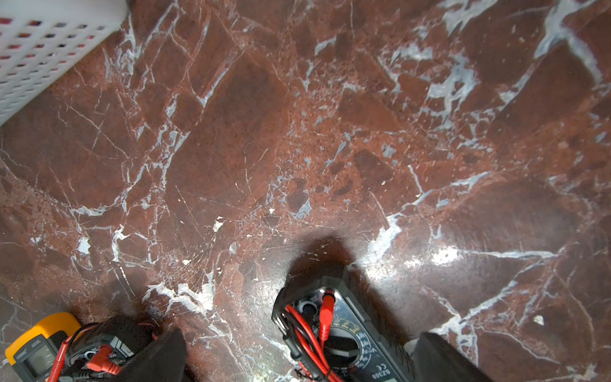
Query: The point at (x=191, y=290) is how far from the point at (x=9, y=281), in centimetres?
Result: About 25.8 cm
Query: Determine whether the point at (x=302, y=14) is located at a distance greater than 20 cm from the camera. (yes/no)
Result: No
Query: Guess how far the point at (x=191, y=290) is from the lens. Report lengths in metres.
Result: About 0.227 m
